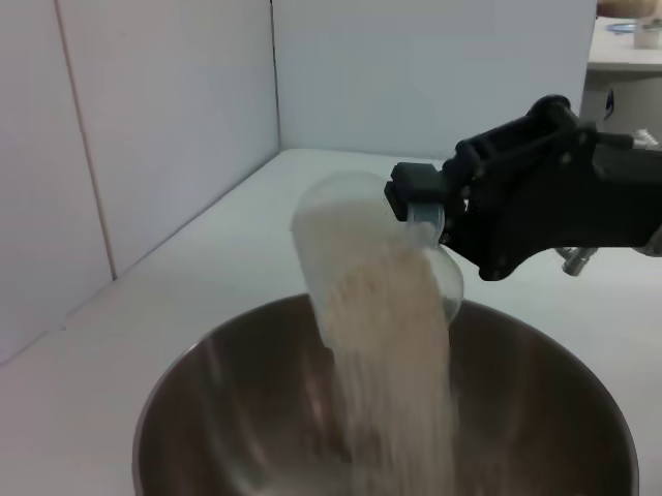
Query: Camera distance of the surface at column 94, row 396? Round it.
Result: That's 0.45 m.
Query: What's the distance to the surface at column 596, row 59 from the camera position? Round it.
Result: Close to 1.60 m.
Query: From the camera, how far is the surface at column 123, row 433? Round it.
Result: 0.42 m.
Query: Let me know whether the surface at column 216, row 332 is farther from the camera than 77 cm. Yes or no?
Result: no
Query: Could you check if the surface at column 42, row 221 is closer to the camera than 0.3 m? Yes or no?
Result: no
